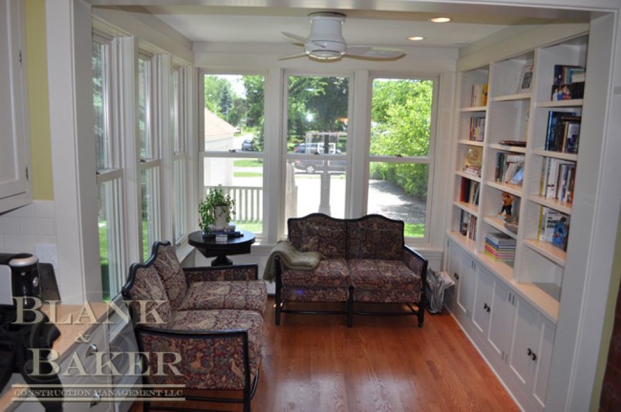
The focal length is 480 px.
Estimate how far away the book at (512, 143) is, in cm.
383.6
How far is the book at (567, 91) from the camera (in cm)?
310.1
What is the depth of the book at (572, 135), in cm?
307.0
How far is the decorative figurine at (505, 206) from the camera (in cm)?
410.9
